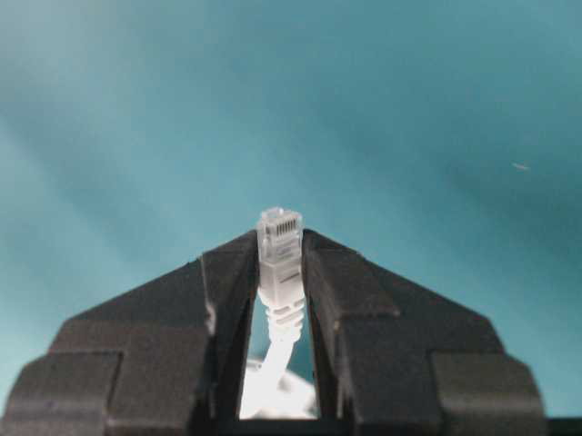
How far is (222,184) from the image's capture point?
0.245m

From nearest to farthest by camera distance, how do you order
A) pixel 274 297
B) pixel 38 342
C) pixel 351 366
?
pixel 351 366 < pixel 274 297 < pixel 38 342

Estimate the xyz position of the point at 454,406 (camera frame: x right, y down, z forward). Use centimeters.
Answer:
(2.0, 2.1, 7.0)

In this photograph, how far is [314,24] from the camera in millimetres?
251

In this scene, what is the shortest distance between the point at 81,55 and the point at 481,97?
17.0 centimetres

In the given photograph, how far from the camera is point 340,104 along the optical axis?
24.6cm

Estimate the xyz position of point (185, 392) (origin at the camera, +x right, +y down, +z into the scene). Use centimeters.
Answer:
(-1.2, 2.0, 7.1)

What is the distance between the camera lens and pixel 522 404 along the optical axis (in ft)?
0.231

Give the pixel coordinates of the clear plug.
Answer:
(279, 233)

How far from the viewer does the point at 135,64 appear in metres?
0.253

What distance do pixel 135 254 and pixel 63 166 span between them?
49 mm

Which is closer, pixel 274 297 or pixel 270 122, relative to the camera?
pixel 274 297

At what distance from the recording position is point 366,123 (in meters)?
0.245

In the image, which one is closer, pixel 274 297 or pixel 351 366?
pixel 351 366

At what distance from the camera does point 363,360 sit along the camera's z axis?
7.7cm

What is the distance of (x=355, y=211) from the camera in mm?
241

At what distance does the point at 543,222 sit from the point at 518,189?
16 millimetres

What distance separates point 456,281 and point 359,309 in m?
0.156
